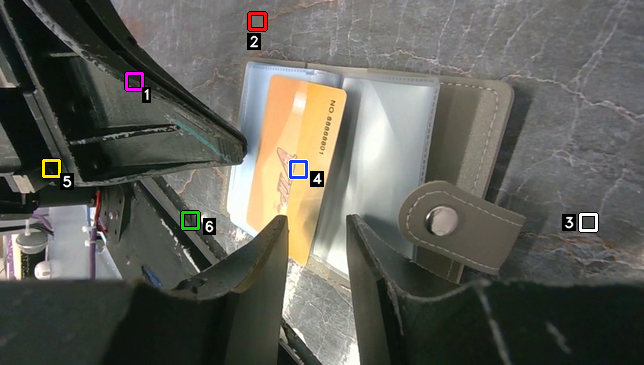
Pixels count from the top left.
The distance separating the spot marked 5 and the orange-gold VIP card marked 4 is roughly 0.120 m.
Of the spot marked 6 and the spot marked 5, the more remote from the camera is the spot marked 6.
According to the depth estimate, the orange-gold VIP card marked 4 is 0.161 m from the camera.
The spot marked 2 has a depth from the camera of 0.201 m.
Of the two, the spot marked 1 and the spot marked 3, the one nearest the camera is the spot marked 3.
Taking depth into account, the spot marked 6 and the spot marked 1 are 0.149 m apart.
